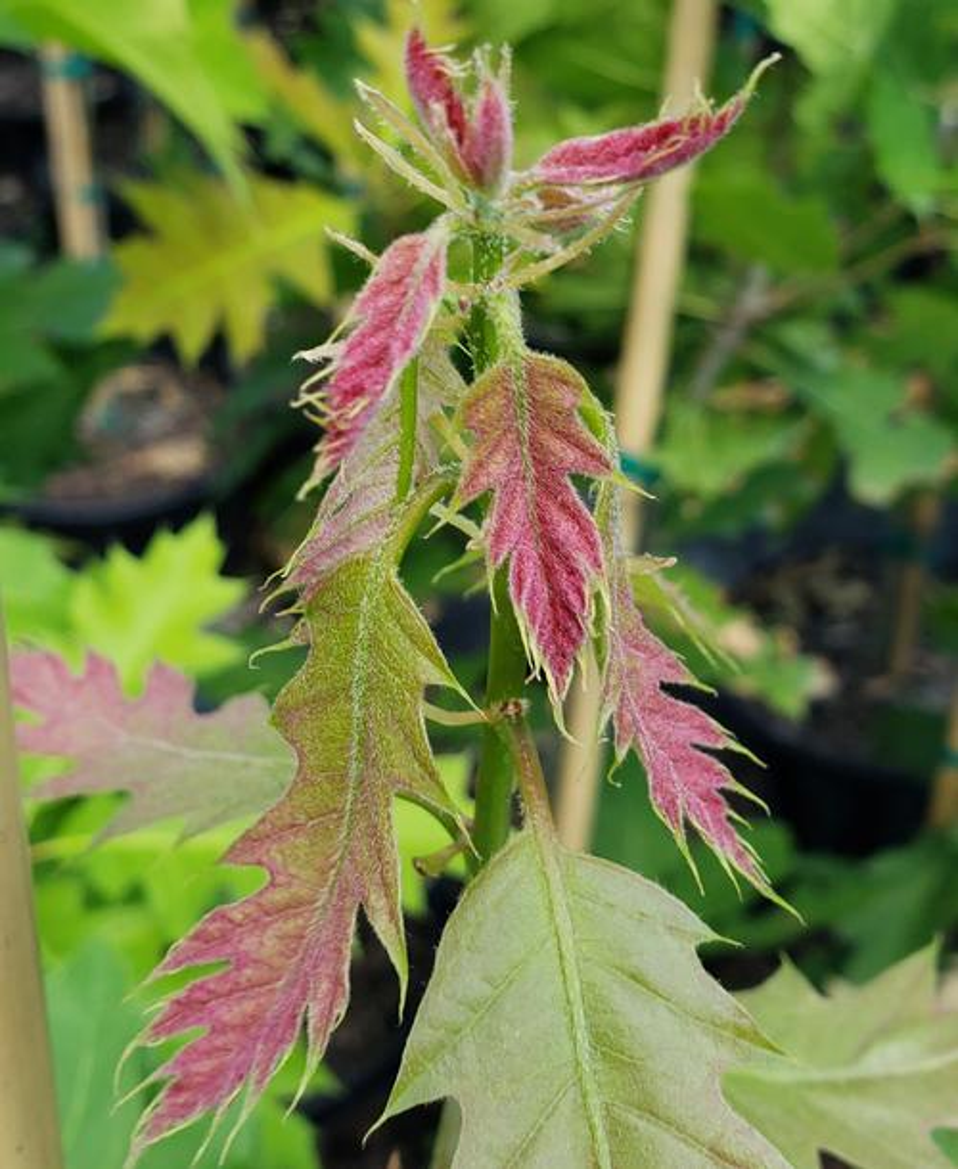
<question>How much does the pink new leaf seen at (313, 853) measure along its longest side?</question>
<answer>Approx. 9.0 centimeters</answer>
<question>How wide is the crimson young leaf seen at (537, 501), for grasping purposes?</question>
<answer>Approx. 2.1 centimeters</answer>
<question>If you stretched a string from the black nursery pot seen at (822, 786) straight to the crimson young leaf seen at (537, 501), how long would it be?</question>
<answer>Approx. 93.2 centimeters</answer>
